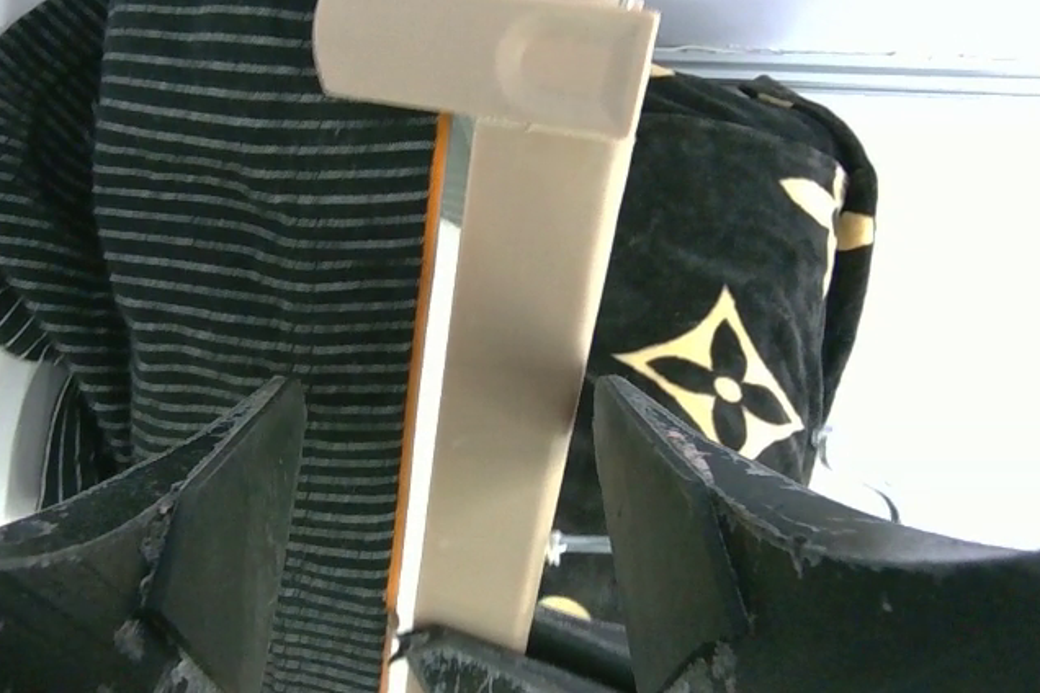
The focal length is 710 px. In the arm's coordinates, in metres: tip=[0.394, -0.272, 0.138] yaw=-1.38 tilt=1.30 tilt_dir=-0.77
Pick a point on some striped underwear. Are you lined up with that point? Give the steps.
Striped underwear: at (244, 203)
Going straight down, the gripper lands at: (448, 391)
Offset right in the image ≈ -0.006 m
Offset up in the image ≈ 0.039 m
Image right, in the arm's axes = (cos(yaw), sin(yaw)) = (cos(-1.38), sin(-1.38)) = (0.190, -0.982)
Image up, in the arm's axes = (-sin(yaw), cos(yaw)) = (0.982, 0.190)
Move = offset right × image right + offset up × image up = -0.006 × (0.190, -0.982) + 0.039 × (0.982, 0.190) = (0.037, 0.013) m
Target = tip + move = (0.394, -0.272) + (0.037, 0.013) = (0.431, -0.259) m
Distance to move = √(0.037² + 0.013²) = 0.039 m
Lined up (within 0.02 m)? 0.039 ≥ 0.02, so no
